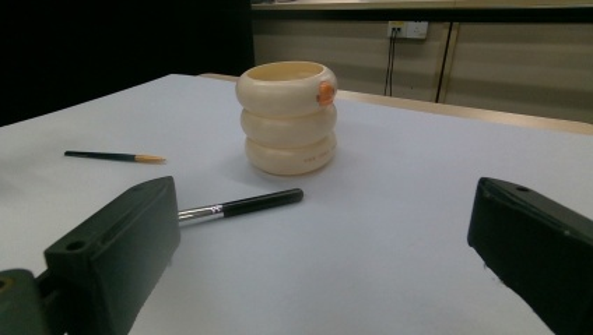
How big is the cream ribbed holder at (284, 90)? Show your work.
Physical size ≈ 9.7 cm
Opposite edges: (241, 118), (336, 118)
Size in pixels = 336 - 241 = 95 px
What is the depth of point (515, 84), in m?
1.30
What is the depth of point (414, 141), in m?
0.37
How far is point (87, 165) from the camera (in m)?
0.37
